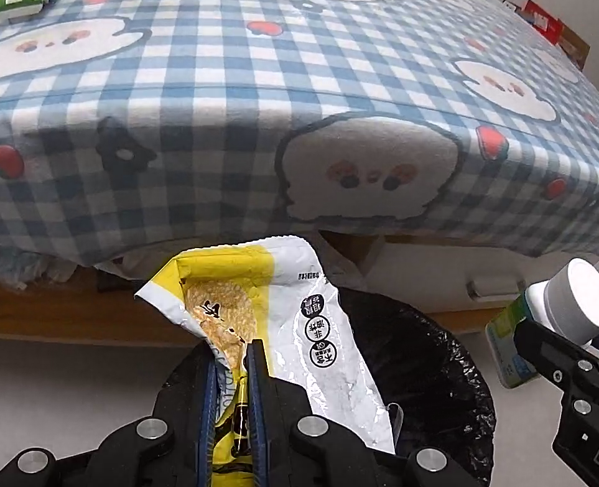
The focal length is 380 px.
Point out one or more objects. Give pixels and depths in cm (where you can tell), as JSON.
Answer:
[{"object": "bottle", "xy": [569, 305]}, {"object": "black-lined trash bin", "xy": [438, 354], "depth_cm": 35.8}]

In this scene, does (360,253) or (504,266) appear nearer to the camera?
(360,253)

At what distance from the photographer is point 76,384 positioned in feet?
1.56

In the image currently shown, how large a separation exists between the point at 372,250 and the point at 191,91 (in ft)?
0.76

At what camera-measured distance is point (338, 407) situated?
123 millimetres

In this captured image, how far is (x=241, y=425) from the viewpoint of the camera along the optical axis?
10.2 cm

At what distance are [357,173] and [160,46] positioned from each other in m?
0.13

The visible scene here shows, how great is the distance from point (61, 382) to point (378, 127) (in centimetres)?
55.6

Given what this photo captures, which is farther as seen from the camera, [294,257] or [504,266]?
[504,266]

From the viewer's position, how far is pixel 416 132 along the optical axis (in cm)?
18.8

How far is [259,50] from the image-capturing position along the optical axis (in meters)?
0.20

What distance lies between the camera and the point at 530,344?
15.3 centimetres

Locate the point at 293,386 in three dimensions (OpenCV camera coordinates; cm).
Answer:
(-0.1, 3.6, 9.3)

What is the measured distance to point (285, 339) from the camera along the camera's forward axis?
0.443 ft

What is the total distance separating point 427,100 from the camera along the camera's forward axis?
0.680 feet

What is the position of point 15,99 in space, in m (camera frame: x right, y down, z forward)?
(-0.136, -0.076, 0.141)

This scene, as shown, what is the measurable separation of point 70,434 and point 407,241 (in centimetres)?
51.4

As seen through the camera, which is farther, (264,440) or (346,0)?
(346,0)
